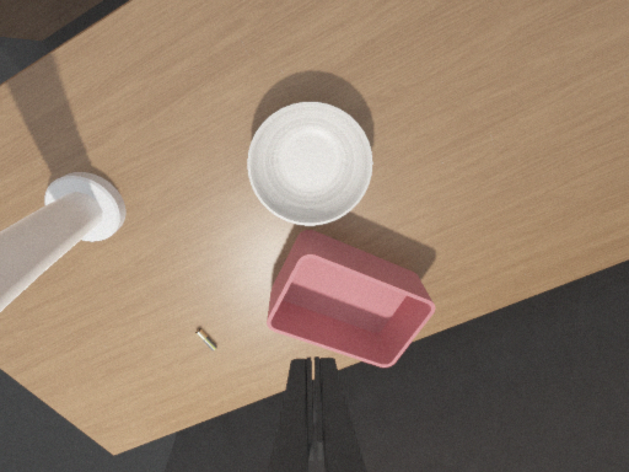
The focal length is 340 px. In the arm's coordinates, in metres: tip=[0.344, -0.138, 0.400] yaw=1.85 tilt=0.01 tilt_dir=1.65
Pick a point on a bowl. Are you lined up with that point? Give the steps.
Bowl: pixel (310, 164)
Where the gripper would land: (303, 166)
Error right in the picture ≈ 0.008 m
Error up in the picture ≈ 0.003 m
Picture right, in the arm's axes = (cos(yaw), sin(yaw)) = (cos(1.85), sin(1.85)) = (-0.276, 0.961)
Picture up, in the arm's axes = (-sin(yaw), cos(yaw)) = (-0.961, -0.276)
Move = error right * picture right + error up * picture up = 0.008 * (-0.276, 0.961) + 0.003 * (-0.961, -0.276) = (-0.005, 0.007) m
Target = tip + move = (0.344, -0.138) + (-0.005, 0.007) = (0.339, -0.131) m
Distance to move = sqrt((-0.005)^2 + 0.007^2) = 0.009 m
Lined up (within 0.02 m)? 0.009 < 0.02, so yes
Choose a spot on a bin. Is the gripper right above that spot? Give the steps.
Bin: pixel (348, 300)
Where the gripper would land: (303, 166)
Error right in the picture ≈ 0.062 m
Error up in the picture ≈ -0.215 m
Picture right, in the arm's axes = (cos(yaw), sin(yaw)) = (cos(1.85), sin(1.85)) = (-0.276, 0.961)
Picture up, in the arm's axes = (-sin(yaw), cos(yaw)) = (-0.961, -0.276)
Move = error right * picture right + error up * picture up = 0.062 * (-0.276, 0.961) + (-0.215) * (-0.961, -0.276) = (0.190, 0.119) m
Target = tip + move = (0.344, -0.138) + (0.190, 0.119) = (0.534, -0.019) m
Distance to move = sqrt(0.190^2 + 0.119^2) = 0.224 m
Lined up (within 0.02 m)? 0.224 >= 0.02, so no
